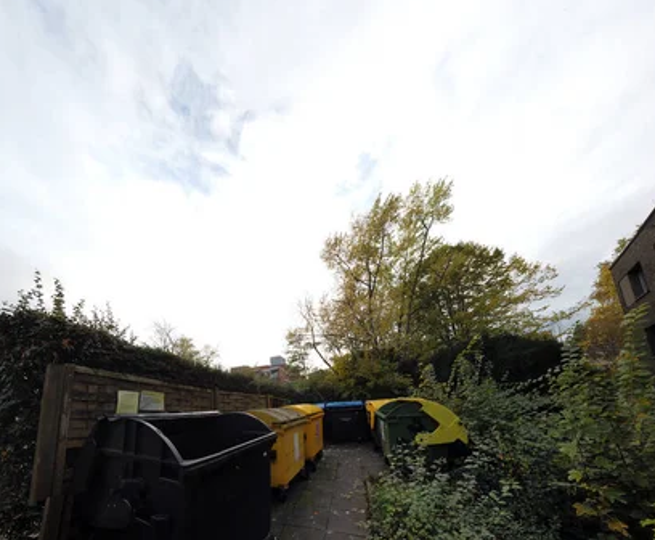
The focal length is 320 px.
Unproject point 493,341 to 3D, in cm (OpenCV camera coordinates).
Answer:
(613, 296, 1357)

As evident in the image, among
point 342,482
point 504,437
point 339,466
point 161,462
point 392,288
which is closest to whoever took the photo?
point 161,462

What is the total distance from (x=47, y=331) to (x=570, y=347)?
5599 millimetres

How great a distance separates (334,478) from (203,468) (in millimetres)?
4688

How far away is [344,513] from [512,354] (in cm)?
1023

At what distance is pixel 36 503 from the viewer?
230 cm

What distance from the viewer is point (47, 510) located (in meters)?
2.30

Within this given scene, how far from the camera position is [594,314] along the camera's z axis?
25406 millimetres

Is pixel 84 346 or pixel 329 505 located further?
pixel 329 505

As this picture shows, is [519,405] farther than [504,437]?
Yes

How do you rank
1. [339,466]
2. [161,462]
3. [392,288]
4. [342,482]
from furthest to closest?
1. [392,288]
2. [339,466]
3. [342,482]
4. [161,462]

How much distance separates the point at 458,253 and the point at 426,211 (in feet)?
9.17

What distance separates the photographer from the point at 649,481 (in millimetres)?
2970

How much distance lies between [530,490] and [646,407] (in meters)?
1.31

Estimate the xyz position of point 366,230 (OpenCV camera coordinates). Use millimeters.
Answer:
(1625, -1718, 16695)

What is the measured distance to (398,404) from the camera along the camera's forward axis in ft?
19.6

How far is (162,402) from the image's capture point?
13.4 feet

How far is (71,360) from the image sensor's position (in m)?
2.87

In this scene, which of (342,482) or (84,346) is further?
(342,482)

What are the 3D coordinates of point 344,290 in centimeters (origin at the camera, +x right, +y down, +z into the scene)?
(57, 122, 1654)

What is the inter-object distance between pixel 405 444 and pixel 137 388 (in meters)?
4.54

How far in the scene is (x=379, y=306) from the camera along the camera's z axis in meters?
16.1

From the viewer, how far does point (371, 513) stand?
4.22 m
